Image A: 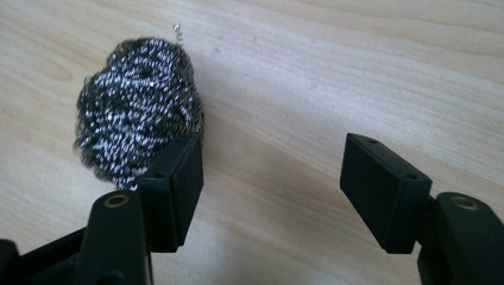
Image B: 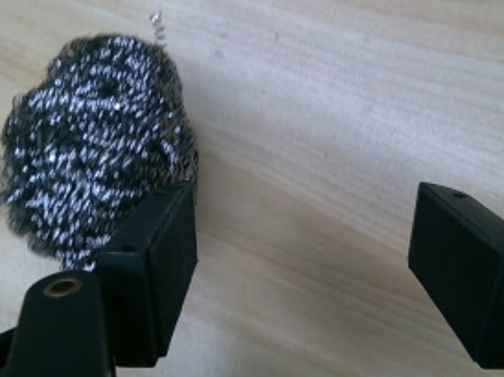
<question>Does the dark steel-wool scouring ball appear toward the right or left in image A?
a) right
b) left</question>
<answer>b)</answer>
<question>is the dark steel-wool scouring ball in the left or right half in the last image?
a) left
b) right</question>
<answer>a)</answer>
